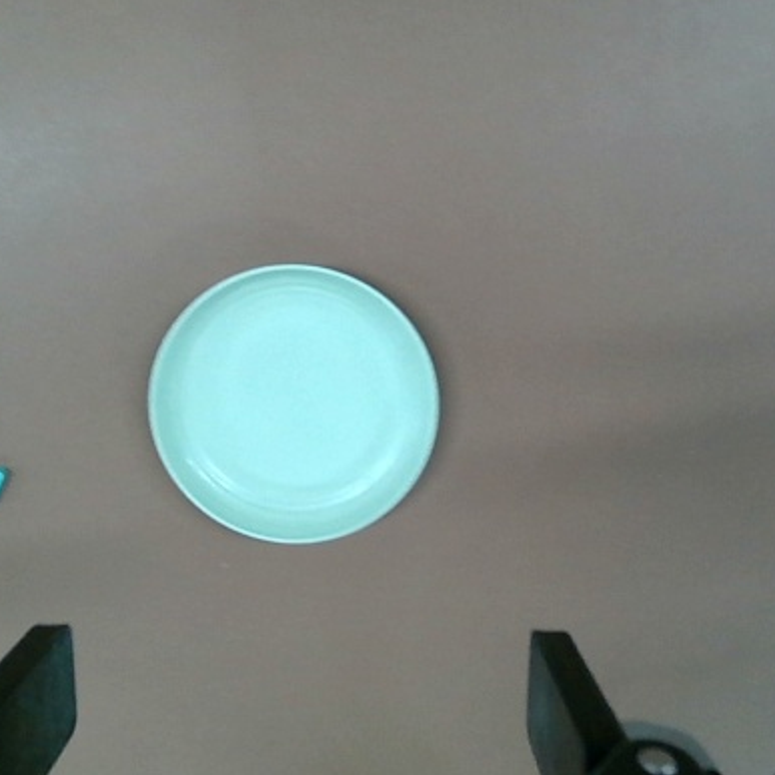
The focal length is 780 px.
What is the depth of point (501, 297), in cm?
54.5
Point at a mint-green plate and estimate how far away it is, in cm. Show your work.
Pixel: (295, 387)
Edges: (149, 403), (437, 403)
Apparent size = 437 - 149 = 288 px
Physical size ~ 20.0 cm
Depth = focal length * physical size / apparent size = 780 * 20.0 / 288 = 54.2 cm
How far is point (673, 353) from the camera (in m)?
0.551
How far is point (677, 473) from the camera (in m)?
0.568
